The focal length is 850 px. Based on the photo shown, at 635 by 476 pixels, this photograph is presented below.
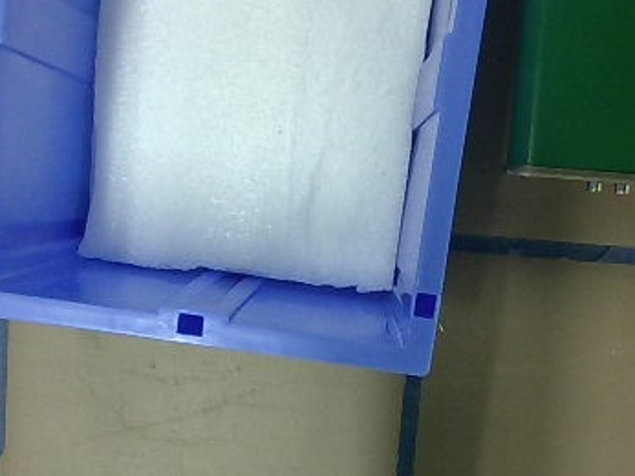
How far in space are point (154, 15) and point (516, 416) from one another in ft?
0.96

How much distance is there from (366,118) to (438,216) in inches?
4.42

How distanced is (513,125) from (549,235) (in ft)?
0.28

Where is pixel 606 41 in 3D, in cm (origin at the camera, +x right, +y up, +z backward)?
(13.7, 9.3, -40.1)

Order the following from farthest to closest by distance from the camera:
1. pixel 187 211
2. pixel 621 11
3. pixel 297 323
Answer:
pixel 187 211, pixel 621 11, pixel 297 323

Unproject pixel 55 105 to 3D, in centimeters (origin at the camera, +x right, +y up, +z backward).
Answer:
(-12.2, 6.1, -40.9)

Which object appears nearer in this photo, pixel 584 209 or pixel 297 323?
pixel 297 323

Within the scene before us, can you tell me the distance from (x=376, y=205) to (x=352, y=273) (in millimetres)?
38

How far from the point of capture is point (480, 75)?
466 mm

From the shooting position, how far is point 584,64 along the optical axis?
40.2 cm

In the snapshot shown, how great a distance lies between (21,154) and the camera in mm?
380

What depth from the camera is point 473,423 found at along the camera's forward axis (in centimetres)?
48.1

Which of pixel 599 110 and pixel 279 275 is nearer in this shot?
pixel 599 110

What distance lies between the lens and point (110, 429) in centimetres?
48.9

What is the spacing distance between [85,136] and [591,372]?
12.09 inches

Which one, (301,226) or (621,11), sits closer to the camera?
(621,11)

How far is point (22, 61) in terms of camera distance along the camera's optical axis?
37.2cm

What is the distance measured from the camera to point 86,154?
1.486ft

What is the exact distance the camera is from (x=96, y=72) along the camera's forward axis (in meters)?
0.44

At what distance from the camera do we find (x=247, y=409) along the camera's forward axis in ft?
1.59

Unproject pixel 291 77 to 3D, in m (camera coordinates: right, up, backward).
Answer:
(-0.013, 0.082, -0.441)

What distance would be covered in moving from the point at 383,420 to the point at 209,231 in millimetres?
148

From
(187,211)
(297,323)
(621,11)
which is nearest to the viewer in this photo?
(297,323)
